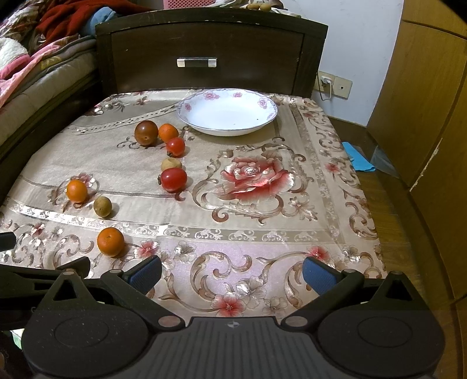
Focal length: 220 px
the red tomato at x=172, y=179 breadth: 3.3 centimeters.
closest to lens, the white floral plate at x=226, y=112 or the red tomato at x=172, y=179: The red tomato.
